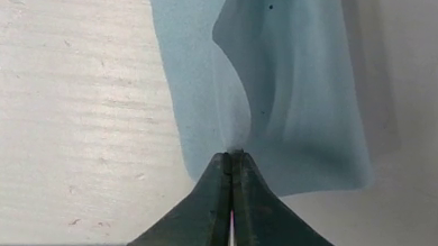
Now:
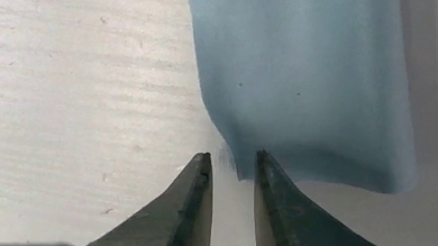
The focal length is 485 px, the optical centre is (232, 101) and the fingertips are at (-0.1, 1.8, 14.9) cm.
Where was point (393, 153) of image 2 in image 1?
[351, 152]
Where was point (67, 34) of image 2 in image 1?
[34, 56]
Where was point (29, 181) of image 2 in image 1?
out of view
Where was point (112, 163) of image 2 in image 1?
[78, 175]
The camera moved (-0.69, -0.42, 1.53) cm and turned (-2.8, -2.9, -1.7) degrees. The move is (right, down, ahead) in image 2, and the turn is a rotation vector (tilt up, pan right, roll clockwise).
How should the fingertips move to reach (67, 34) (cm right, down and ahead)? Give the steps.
In image 1: (34, 56)
Lens distortion: small
Corrected for the turn = (34, 56) rotated by (2.8, 2.9, 1.7) degrees = (63, 28)
Parallax in y = 28 - 34 = -6 px, too small to triangulate
Depth ≈ 16.2 cm
Right of the camera = (x - centre x) * depth / focal length = (67 - 232) * 16.2 / 485 = -5.5 cm
Down from the camera = (y - centre y) * depth / focal length = (34 - 101) * 16.2 / 485 = -2.2 cm
Offset = (right, down, depth) - fingertips = (-5.5, -2.2, 16.2) - (-0.1, 1.8, 14.9) = (-5.4, -4.0, 1.3) cm
Between the fingers? no
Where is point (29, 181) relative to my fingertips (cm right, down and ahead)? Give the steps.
In image 1: out of view, so can't triangulate
Depth ≈ 17.9 cm
Right of the camera = (x - centre x) * depth / focal length = (29 - 232) * 17.9 / 485 = -7.5 cm
Down from the camera = (y - centre y) * depth / focal length = (181 - 101) * 17.9 / 485 = 3.0 cm
Offset = (right, down, depth) - fingertips = (-7.5, 3.0, 17.9) - (-0.1, 1.8, 14.9) = (-7.4, 1.2, 3.0) cm
Between the fingers? no
